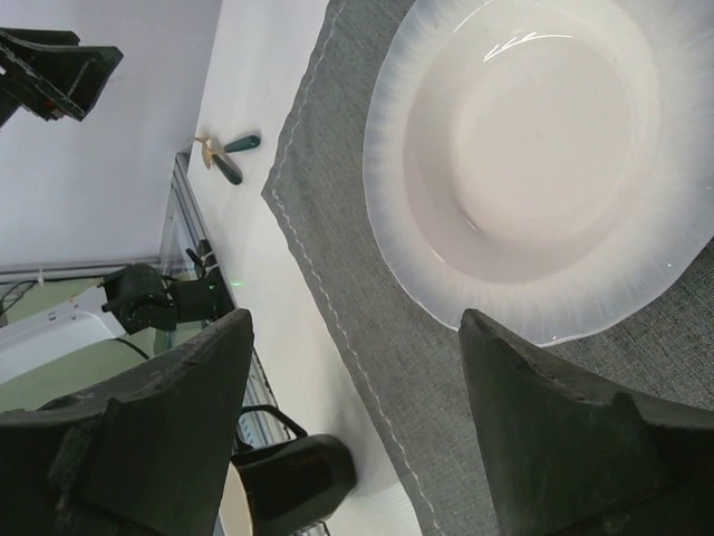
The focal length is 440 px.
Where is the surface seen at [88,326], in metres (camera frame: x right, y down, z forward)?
(-0.351, 0.076, 0.557)

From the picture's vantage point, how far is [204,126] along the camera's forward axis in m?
0.678

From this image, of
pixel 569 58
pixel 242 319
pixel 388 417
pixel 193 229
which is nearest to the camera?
pixel 242 319

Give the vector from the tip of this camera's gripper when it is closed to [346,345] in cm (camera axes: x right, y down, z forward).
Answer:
(-1.1, 5.6, 26.0)

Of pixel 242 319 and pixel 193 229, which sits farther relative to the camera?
pixel 193 229

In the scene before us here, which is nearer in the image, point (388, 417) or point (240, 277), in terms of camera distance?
point (388, 417)

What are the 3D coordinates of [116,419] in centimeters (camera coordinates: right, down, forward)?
(-3.7, 2.3, 6.5)

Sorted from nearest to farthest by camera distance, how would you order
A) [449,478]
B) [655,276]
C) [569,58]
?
[655,276], [569,58], [449,478]

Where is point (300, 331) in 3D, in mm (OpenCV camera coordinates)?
(-66, 70, 481)

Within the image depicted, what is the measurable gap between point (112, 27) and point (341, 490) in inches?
26.83

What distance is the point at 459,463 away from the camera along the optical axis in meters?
0.309

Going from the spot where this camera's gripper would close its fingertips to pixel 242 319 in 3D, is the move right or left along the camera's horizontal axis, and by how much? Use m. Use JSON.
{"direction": "left", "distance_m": 0.034}

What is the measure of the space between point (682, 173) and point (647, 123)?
3.7cm

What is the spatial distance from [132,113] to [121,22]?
145 mm

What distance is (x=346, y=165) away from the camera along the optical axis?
390 mm

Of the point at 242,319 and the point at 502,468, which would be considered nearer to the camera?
the point at 502,468

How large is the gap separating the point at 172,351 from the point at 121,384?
2.0 cm

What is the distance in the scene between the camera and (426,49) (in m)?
0.269

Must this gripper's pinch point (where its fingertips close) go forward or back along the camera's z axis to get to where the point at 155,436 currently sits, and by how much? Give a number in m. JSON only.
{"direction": "back", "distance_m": 0.073}

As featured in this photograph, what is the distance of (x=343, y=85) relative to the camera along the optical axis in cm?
38.6

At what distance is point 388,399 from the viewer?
14.42 inches

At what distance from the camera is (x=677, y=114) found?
0.168 m

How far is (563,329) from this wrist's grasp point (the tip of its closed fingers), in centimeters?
10.8

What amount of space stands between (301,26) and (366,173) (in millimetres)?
229

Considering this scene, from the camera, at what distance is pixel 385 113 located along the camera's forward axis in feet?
0.961

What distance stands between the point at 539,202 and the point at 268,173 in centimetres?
35.4

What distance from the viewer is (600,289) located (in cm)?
18.6
